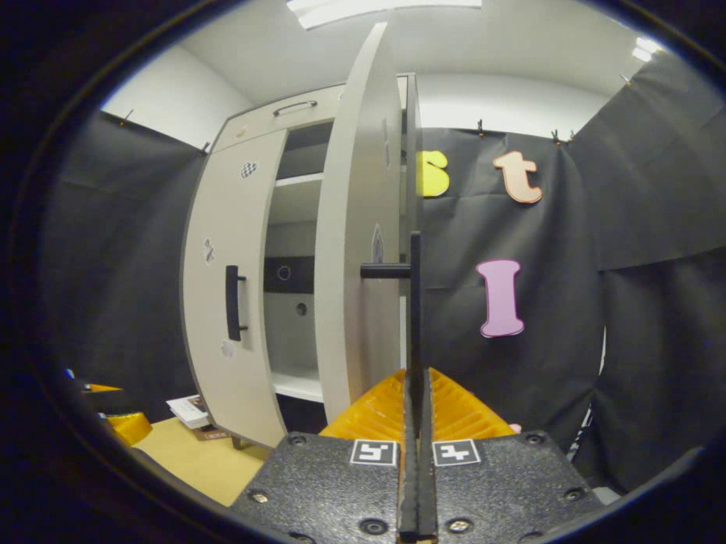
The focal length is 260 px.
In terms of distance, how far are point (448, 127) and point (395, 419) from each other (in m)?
1.238

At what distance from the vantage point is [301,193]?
0.489 m

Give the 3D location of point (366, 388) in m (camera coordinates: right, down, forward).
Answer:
(-0.001, 0.081, 0.139)

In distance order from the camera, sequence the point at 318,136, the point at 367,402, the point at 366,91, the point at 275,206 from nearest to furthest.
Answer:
the point at 367,402 < the point at 366,91 < the point at 318,136 < the point at 275,206

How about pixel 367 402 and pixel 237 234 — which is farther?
pixel 237 234

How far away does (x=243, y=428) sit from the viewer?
439 millimetres

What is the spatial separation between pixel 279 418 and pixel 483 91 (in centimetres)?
176.7

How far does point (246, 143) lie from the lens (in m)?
0.481

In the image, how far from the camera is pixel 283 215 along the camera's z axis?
673 mm

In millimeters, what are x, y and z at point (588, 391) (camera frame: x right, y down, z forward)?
(881, 570, 592)

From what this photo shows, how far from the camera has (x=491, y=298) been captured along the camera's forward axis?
774mm

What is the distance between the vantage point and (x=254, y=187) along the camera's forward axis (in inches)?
17.56

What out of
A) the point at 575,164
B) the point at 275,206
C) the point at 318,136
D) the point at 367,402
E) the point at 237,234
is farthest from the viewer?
the point at 575,164

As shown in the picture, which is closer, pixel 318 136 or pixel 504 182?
pixel 318 136

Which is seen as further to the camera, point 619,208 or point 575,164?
point 575,164

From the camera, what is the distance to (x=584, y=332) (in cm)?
64.2

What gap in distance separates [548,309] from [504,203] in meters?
0.485

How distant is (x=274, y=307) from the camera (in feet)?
2.551

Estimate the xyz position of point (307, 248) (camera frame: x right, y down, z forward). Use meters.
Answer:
(-0.175, -0.080, 0.760)

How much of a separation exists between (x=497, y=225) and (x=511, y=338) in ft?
1.563

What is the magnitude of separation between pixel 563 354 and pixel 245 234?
1.087 meters

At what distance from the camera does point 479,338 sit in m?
0.787

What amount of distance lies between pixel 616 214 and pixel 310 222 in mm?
1049
